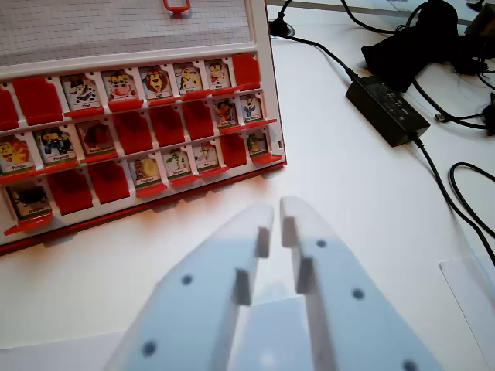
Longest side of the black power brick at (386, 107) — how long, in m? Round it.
0.12 meters

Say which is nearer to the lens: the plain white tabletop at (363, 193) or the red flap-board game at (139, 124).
the red flap-board game

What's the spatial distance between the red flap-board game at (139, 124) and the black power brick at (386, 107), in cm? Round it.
33 centimeters

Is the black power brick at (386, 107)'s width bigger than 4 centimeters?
yep

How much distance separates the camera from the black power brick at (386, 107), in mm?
387 millimeters

